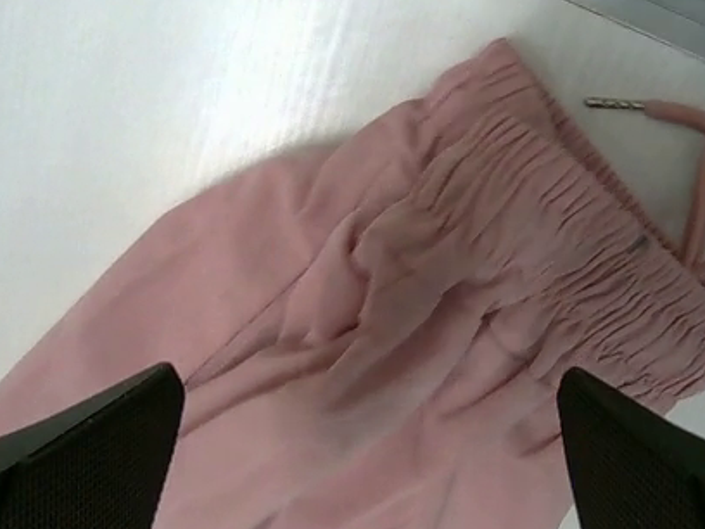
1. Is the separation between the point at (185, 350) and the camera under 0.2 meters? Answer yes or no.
no
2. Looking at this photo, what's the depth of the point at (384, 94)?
Roughly 0.227 meters.
